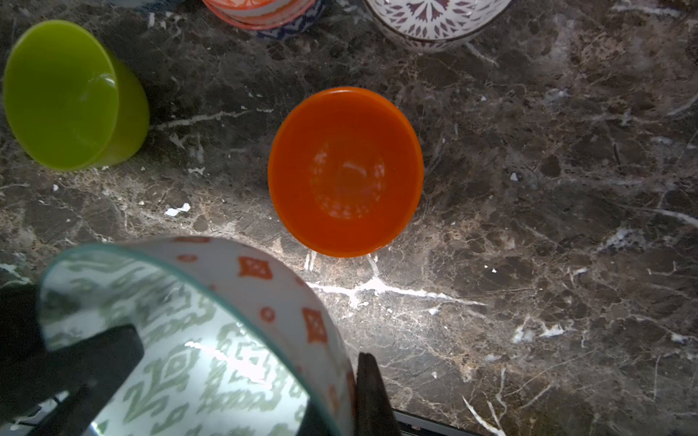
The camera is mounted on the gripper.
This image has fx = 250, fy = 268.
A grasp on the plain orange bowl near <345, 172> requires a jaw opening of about 0.111 m.
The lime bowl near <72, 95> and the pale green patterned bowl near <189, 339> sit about 0.286 m from each other.
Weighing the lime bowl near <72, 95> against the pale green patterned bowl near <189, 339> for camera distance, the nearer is the pale green patterned bowl.
